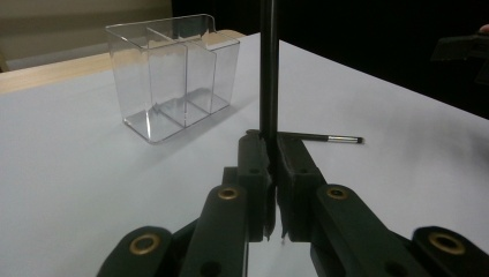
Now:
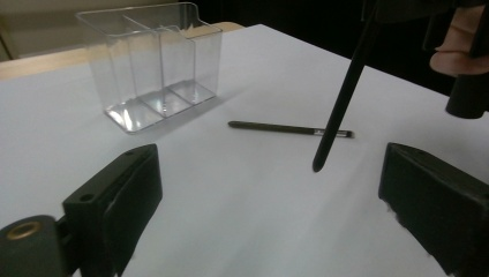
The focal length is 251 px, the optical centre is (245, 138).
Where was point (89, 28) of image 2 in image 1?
[119, 40]
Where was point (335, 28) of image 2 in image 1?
[329, 36]
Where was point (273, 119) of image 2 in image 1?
[287, 127]
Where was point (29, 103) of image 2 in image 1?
[46, 114]
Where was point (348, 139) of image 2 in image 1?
[360, 145]
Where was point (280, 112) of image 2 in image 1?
[293, 120]
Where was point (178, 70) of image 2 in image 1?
[199, 81]
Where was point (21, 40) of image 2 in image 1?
[9, 47]
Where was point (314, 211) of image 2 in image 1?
hidden
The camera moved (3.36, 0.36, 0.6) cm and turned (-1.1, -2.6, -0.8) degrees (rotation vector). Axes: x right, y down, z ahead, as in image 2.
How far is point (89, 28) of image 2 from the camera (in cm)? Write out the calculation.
Match in image 1: (119, 40)
Lens distortion: small
Corrected for the turn = (119, 40) rotated by (1.1, 2.6, 0.8) degrees = (133, 35)
Shift in x = 133 − 89 = 44 px
Pixels from centre = 133 − 245 = -112 px
Depth = (focal length × move right − pixels from centre × move ahead) / shift = (251 × 3.36 − (-112) × 0.6) / 44 = (843.36 − (-67.2)) / 44 = 910.56 / 44 = 20.7 cm
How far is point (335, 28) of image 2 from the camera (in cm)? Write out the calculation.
Match in image 1: (329, 36)
Lens distortion: small
Corrected for the turn = (329, 36) rotated by (1.1, 2.6, 0.8) degrees = (344, 30)
Shift in x = 344 − 335 = 9 px, too small to triangulate
Depth by eye ≈ 84.6 cm
